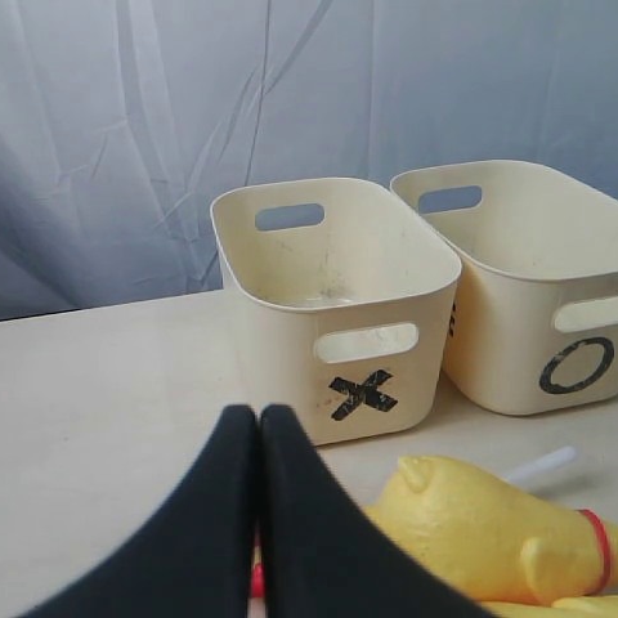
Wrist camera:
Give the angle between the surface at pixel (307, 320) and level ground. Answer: 89°
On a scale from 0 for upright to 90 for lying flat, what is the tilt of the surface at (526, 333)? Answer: 4°
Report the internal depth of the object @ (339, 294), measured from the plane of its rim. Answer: 13.7cm
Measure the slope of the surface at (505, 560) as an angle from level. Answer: 57°
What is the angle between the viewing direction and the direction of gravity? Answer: 57°
